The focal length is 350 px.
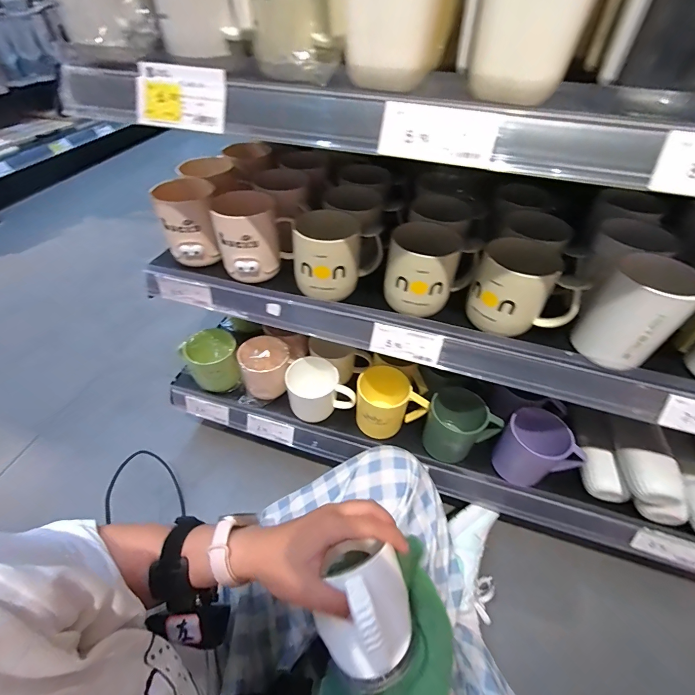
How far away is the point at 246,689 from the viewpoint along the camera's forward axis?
35.5cm

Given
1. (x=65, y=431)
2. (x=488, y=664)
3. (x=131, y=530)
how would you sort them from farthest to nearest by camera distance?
1. (x=65, y=431)
2. (x=488, y=664)
3. (x=131, y=530)

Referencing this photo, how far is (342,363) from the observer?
596 millimetres

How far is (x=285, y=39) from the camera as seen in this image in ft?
0.965

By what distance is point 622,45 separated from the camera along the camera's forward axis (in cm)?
23.7

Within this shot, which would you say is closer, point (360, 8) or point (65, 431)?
point (360, 8)

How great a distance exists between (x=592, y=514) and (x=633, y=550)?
72 mm

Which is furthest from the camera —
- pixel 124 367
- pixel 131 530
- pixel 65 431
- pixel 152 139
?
pixel 152 139

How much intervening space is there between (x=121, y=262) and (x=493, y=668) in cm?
130.7

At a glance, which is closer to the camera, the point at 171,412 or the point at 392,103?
the point at 392,103

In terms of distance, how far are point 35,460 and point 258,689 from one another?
0.651 m

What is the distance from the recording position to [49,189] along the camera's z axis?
1476 millimetres

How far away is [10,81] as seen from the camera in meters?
1.523

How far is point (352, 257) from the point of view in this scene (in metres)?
0.437

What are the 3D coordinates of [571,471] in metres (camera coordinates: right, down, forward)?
(0.337, 0.187, 0.523)

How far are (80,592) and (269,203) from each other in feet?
1.367

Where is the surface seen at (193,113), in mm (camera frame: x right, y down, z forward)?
(-145, -220, 328)

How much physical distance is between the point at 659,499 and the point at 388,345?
0.415m

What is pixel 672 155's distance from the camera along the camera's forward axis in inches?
9.70

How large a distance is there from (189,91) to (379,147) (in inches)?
7.38

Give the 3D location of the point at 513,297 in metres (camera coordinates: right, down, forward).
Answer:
(0.185, -0.056, 0.387)

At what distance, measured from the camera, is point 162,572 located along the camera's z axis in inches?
12.01

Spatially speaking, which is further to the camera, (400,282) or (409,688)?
(400,282)
